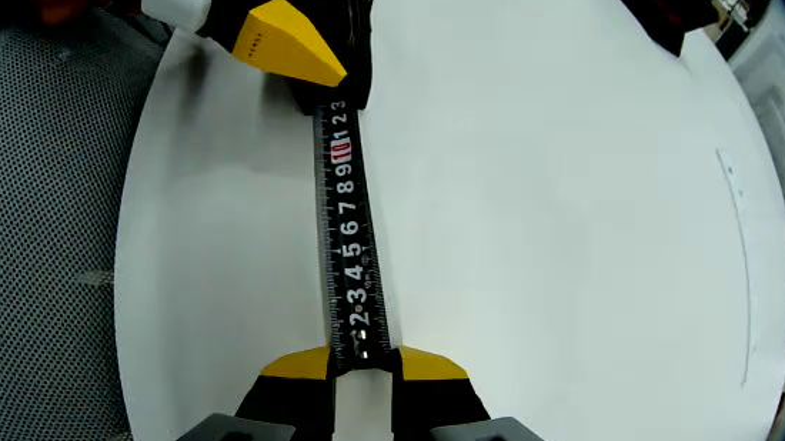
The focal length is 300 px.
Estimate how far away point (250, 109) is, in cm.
17.3
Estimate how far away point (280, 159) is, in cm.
16.1
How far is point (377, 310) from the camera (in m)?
0.113
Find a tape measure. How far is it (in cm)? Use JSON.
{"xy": [358, 333], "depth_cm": 10.9}
